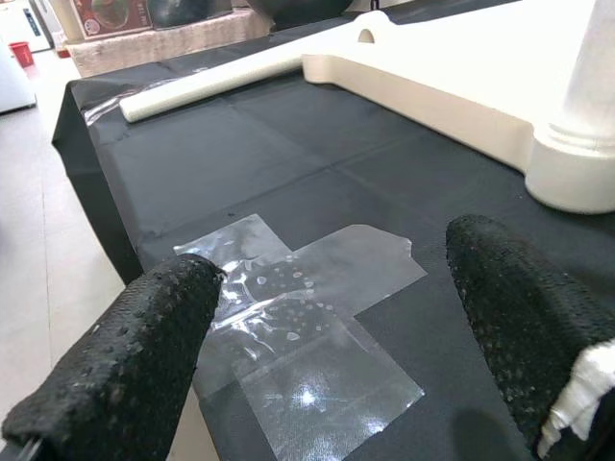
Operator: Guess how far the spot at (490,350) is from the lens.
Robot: about 8.2 centimetres
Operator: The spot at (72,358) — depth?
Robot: about 6.1 centimetres
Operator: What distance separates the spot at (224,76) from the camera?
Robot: about 46.4 centimetres
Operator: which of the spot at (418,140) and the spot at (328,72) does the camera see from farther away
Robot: the spot at (328,72)
